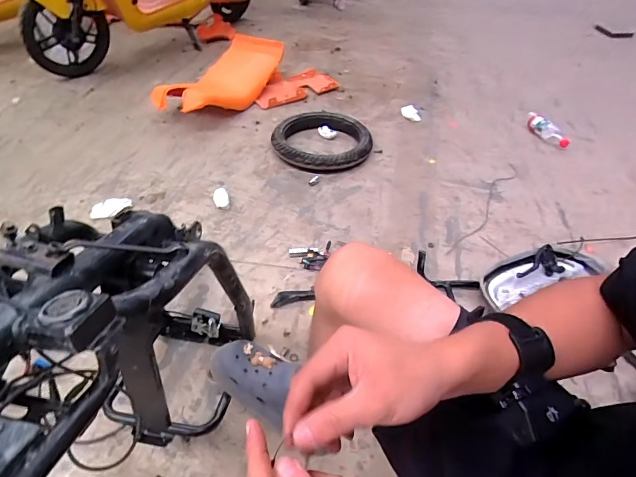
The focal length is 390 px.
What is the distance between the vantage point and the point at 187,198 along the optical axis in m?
1.200

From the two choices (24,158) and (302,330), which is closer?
(302,330)

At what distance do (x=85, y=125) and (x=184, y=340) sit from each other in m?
1.068

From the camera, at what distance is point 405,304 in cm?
40.7

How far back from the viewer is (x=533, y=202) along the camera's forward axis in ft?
4.269

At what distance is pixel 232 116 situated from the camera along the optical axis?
156.0 cm

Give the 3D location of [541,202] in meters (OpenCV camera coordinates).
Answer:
(0.726, -0.116, 1.303)

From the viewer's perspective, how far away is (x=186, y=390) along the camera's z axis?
2.541ft

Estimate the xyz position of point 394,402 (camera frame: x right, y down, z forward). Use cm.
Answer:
(5.1, 11.1, 26.6)

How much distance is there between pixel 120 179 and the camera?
4.106ft

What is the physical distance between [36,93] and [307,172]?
1227mm

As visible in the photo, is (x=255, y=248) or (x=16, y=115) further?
(x=16, y=115)

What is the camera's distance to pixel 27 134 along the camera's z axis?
136.6cm

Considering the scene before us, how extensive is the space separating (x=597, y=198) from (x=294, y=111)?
115.5 centimetres

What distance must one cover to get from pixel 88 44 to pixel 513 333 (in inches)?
81.53

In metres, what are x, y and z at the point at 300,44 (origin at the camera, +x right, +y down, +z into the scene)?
(-0.111, -1.174, 2.371)

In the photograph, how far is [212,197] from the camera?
1.209 meters

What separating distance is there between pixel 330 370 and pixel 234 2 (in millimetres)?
2489

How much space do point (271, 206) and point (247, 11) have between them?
5.872ft

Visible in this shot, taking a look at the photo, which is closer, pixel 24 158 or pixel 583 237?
pixel 583 237

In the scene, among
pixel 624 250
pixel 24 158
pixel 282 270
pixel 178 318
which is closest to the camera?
pixel 178 318

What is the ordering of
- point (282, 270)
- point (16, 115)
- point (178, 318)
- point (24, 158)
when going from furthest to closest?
point (16, 115)
point (24, 158)
point (282, 270)
point (178, 318)

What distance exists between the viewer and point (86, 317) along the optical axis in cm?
29.8
